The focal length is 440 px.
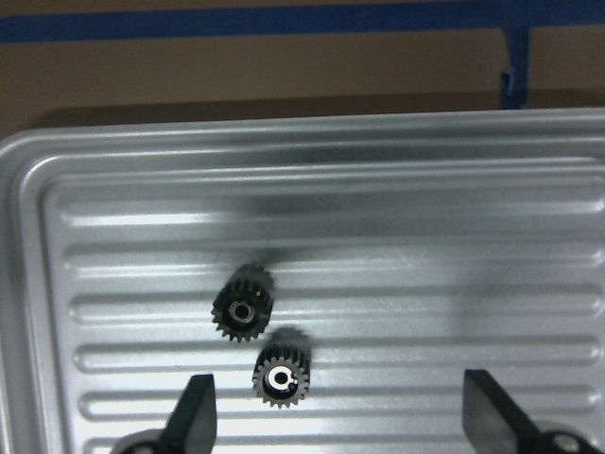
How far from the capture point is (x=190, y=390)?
135 millimetres

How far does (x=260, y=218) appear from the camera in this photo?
0.168m

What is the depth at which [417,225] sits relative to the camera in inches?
6.54

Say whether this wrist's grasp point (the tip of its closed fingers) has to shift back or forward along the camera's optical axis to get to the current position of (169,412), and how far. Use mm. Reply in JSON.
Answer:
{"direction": "forward", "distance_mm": 19}

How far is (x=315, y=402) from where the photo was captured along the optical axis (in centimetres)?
17.7

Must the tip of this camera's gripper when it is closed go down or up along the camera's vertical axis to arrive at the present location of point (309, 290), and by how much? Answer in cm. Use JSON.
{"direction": "up", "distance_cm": 3.3}

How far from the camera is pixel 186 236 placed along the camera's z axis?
6.68 inches

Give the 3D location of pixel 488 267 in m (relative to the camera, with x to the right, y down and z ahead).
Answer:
(0.070, 0.015, 0.167)

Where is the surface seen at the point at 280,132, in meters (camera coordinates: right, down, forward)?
(-0.009, -0.035, 0.163)

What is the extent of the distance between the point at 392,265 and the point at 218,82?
0.311 feet

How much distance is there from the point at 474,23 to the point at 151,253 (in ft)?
0.483

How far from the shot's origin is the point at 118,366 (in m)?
0.178

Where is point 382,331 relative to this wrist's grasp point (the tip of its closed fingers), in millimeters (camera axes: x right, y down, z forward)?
(19, -17, 12)

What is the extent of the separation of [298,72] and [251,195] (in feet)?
0.159

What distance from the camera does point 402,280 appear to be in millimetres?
169

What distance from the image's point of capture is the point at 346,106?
0.535ft

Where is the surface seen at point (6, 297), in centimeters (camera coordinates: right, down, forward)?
(-11.8, 2.8, 17.3)

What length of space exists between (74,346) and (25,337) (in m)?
0.019

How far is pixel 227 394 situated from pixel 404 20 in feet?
0.520

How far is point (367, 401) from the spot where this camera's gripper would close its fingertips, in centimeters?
2.4

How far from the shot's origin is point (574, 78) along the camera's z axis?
0.159 metres

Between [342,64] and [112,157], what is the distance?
93mm
